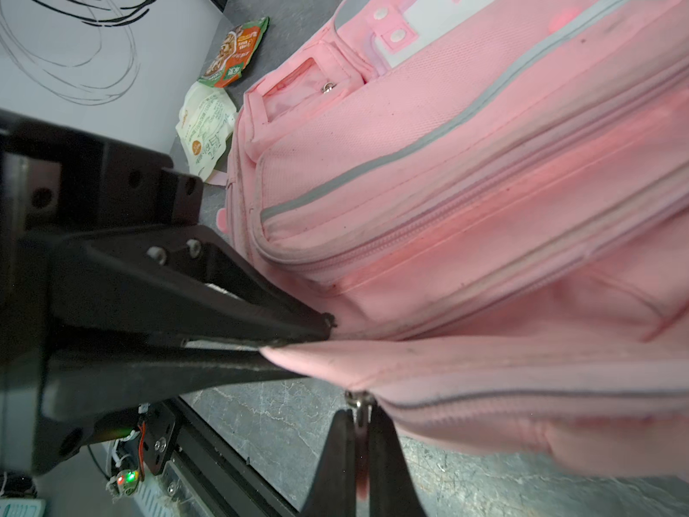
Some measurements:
Query: Which is at a greater distance from the camera, the spot at pixel (315, 398) or the spot at pixel (124, 42)?
Result: That's the spot at pixel (124, 42).
Query: How far is the spot at pixel (228, 321) from where the picture was taken? Use millimetres.
Result: 93 millimeters from the camera.
Query: How far into the scene is the spot at pixel (552, 68), counting from the camera? Use millimetres.
Result: It's about 114 millimeters away.
Query: I want to know how far the spot at pixel (552, 68) is from the spot at pixel (617, 127). Use millimetres.
Result: The distance is about 36 millimeters.
